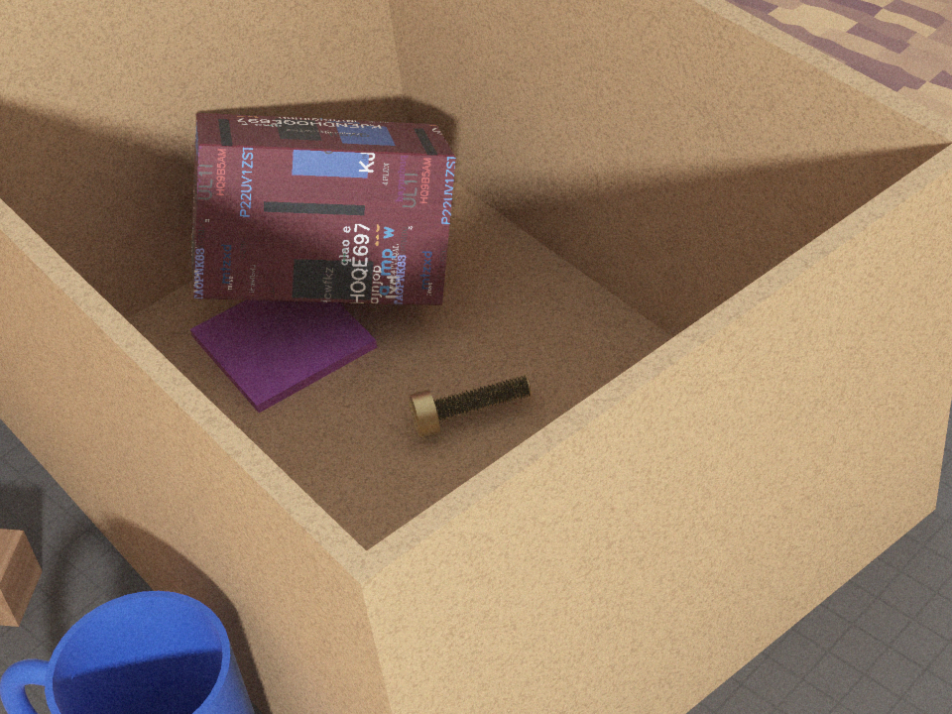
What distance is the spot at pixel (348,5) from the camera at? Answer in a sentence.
The spot at pixel (348,5) is at a depth of 93.3 centimetres.
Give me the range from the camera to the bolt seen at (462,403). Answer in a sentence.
From the viewpoint of this photo, the bolt seen at (462,403) is 85.7 centimetres away.
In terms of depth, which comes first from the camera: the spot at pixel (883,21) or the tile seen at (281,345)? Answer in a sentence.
Comparing the spot at pixel (883,21) and the tile seen at (281,345), the smaller distance from the camera belongs to the tile seen at (281,345).
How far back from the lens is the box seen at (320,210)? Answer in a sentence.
In camera coordinates, the box seen at (320,210) has a depth of 86.5 centimetres.
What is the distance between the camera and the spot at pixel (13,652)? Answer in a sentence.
The distance from the camera to the spot at pixel (13,652) is 79.8 centimetres.
